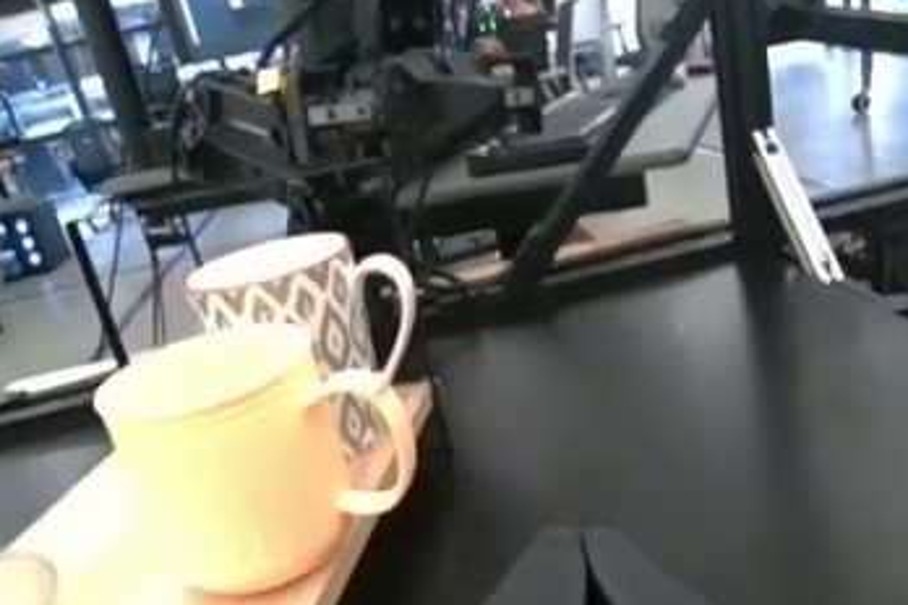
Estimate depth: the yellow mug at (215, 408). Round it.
12 in
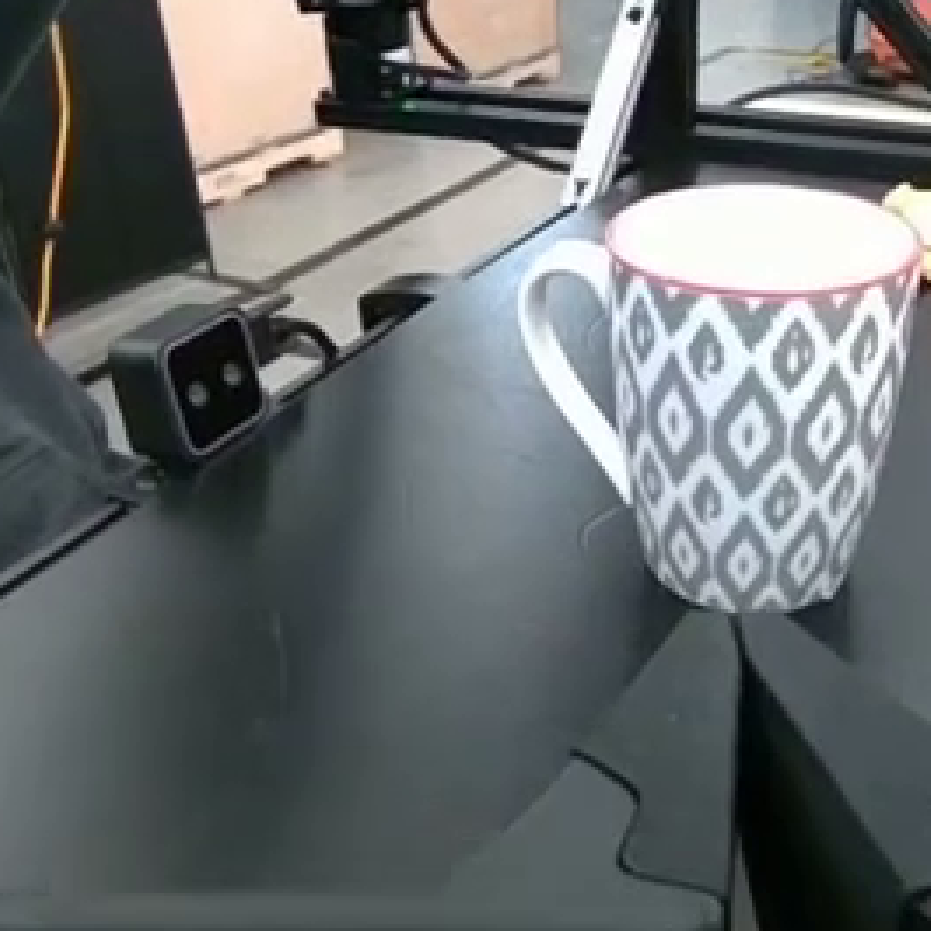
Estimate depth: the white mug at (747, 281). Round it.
11 in
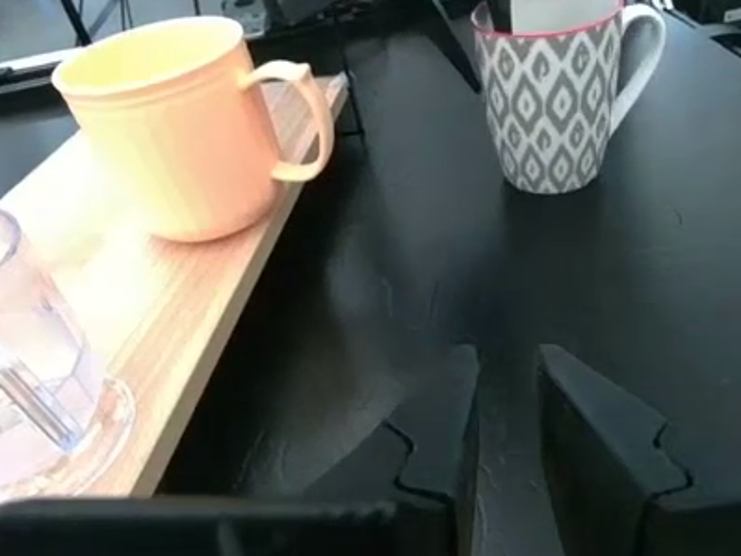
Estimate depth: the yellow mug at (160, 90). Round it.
10 in
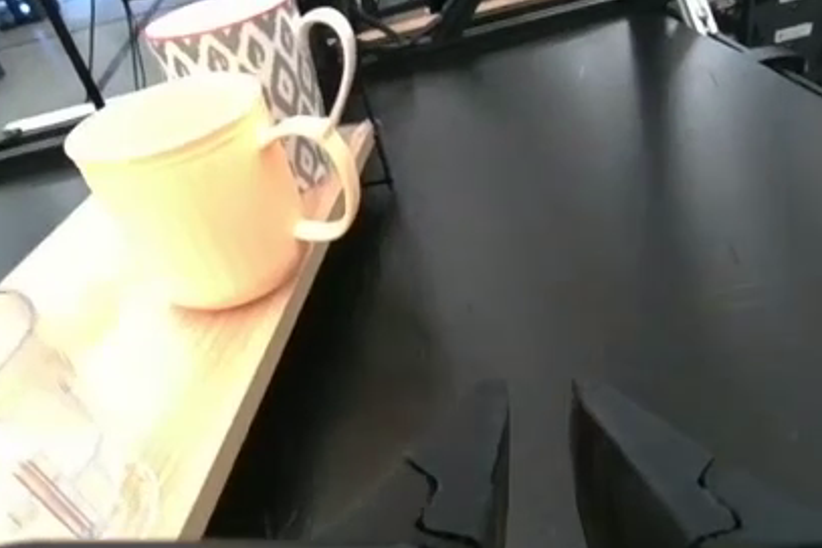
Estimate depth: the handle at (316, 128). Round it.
11 in
